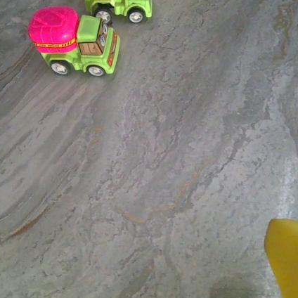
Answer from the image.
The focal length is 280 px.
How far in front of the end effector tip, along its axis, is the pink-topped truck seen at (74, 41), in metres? 0.10 metres from the fingertips.
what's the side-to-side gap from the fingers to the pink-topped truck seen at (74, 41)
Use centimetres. Estimate: 3 centimetres left.
